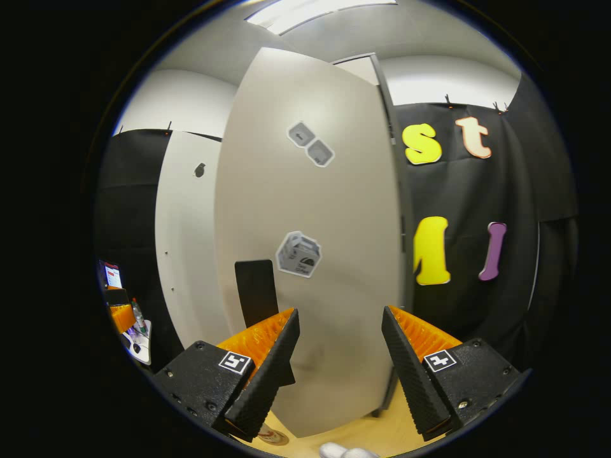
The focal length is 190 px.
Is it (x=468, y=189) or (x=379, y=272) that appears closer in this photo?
(x=379, y=272)

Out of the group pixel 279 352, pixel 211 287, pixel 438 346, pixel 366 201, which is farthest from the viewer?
pixel 211 287

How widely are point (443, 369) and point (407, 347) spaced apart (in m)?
0.034

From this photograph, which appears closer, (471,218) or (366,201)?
(366,201)

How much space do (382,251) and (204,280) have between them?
48.3cm

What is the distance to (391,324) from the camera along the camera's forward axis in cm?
10.9

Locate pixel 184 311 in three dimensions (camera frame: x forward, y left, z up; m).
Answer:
(0.400, 0.358, -0.244)

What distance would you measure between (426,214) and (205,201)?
806 millimetres

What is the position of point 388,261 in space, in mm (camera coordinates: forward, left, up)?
(253, -117, -52)

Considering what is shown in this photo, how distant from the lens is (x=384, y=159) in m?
0.254

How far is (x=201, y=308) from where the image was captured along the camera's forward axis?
1.474 feet

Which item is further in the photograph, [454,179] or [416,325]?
[454,179]

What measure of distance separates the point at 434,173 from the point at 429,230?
0.285 m

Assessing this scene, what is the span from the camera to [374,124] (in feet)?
0.830

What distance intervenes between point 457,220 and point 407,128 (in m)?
0.544

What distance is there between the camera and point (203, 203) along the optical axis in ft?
1.646

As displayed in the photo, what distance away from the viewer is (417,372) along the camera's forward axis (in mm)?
51

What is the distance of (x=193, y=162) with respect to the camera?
50.7 cm

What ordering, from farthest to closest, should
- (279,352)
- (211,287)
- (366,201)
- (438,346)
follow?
(211,287), (366,201), (279,352), (438,346)

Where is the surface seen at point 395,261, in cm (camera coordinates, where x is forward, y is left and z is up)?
(25.3, -12.9, -5.3)

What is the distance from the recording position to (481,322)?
0.488m

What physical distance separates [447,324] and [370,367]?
0.667 meters

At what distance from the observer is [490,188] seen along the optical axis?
1.648 ft
